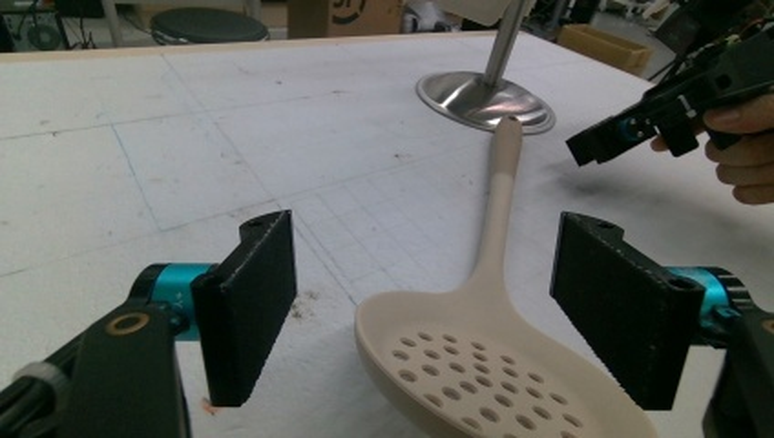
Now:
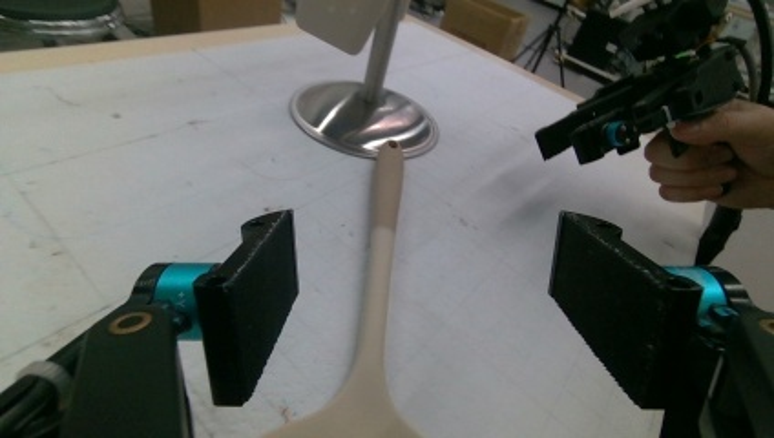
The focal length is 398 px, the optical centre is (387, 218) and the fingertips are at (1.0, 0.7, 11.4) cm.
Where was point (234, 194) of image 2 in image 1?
[370, 142]
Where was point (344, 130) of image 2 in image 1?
[466, 107]
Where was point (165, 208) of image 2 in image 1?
[315, 145]
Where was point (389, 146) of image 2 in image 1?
[508, 119]
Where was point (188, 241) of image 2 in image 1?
[334, 168]
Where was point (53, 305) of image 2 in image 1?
[236, 193]
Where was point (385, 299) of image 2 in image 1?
[503, 232]
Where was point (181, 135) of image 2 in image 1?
[327, 99]
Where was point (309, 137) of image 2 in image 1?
[434, 111]
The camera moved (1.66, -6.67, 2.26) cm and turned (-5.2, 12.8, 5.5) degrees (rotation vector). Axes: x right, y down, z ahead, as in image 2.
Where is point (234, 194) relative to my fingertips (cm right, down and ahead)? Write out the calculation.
Match in image 1: (370, 142)
Lens distortion: small
With the camera's turn undone = (370, 142) rotated by (5.2, -12.8, -5.5) degrees = (268, 107)
Disparity in y = 107 - 194 = -87 px
Pixels from centre = 107 - 218 = -111 px
Depth = (focal length * move down - pixels from centre * move ahead) / disparity = (398 * (-6.67) - (-111) * 2.26) / (-87) = (-2654.66 - (-250.86)) / (-87) = -2403.8 / (-87) = 27.6 cm
Right of the camera = (x - centre x) * depth / focal length = (234 - 387) * 27.6 / 398 = -10.6 cm
Down from the camera = (y - centre y) * depth / focal length = (194 - 218) * 27.6 / 398 = -1.7 cm
From the fingertips = (right, down, depth) - fingertips = (-10.6, -1.7, 27.6) - (1.0, 0.7, 11.4) = (-11.6, -2.4, 16.2) cm
Is that point where the fingertips would close? no
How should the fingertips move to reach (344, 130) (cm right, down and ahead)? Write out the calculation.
Match in image 1: (466, 107)
Lens distortion: small
With the camera's turn undone = (466, 107) rotated by (5.2, -12.8, -5.5) degrees = (364, 66)
Disparity in y = 66 - 130 = -64 px
Pixels from centre = 66 - 218 = -152 px
Depth = (focal length * move down - pixels from centre * move ahead) / disparity = (398 * (-6.67) - (-152) * 2.26) / (-64) = (-2654.66 - (-343.52)) / (-64) = -2311.14 / (-64) = 36.1 cm
Right of the camera = (x - centre x) * depth / focal length = (344 - 387) * 36.1 / 398 = -3.9 cm
Down from the camera = (y - centre y) * depth / focal length = (130 - 218) * 36.1 / 398 = -8.0 cm
From the fingertips = (right, down, depth) - fingertips = (-3.9, -8.0, 36.1) - (1.0, 0.7, 11.4) = (-4.9, -8.7, 24.7) cm
Is that point where the fingertips would close? no
